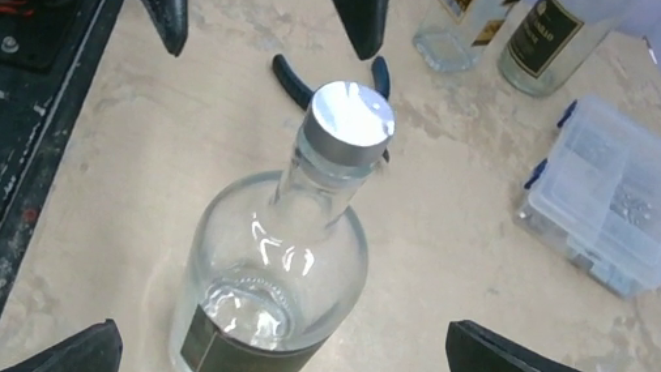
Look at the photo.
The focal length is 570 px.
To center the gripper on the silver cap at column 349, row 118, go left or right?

Right.

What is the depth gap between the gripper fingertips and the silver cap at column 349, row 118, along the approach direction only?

0.089 m.

